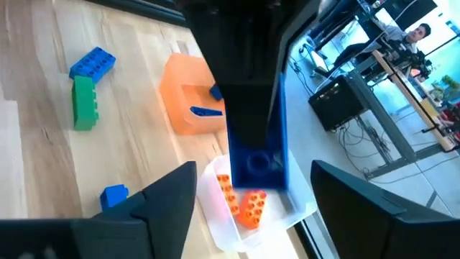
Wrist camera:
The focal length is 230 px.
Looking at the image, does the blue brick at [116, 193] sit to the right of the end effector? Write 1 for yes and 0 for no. 0
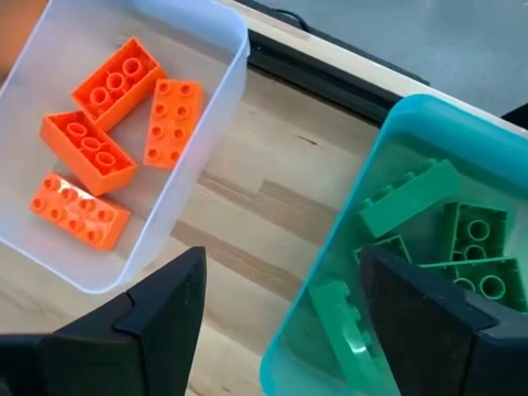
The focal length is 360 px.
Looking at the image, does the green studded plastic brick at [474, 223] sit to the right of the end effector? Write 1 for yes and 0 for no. 1
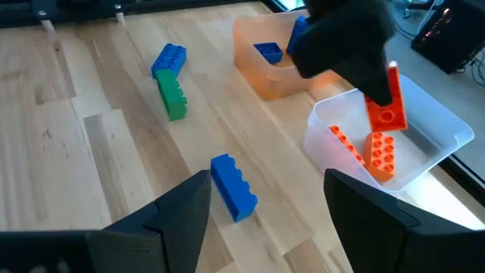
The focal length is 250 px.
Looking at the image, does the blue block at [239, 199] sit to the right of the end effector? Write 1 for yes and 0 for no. 0
